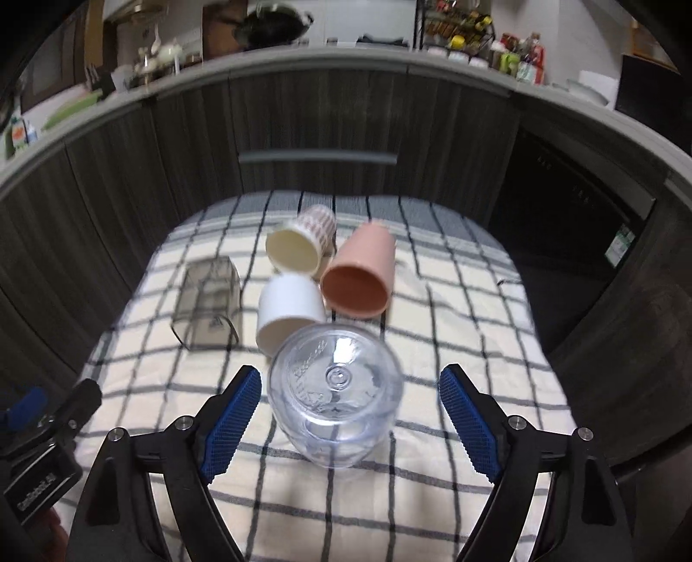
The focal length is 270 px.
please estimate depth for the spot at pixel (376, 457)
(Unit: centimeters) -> 19.4 centimeters, roughly.
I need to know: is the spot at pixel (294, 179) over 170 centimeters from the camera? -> No.
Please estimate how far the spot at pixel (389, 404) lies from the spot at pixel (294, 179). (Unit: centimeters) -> About 96.8 centimeters apart.
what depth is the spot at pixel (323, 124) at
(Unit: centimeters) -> Maybe 75.3 centimeters.
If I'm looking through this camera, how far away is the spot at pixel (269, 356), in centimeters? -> 24.4 centimeters.
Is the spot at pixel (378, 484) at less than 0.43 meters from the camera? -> Yes.
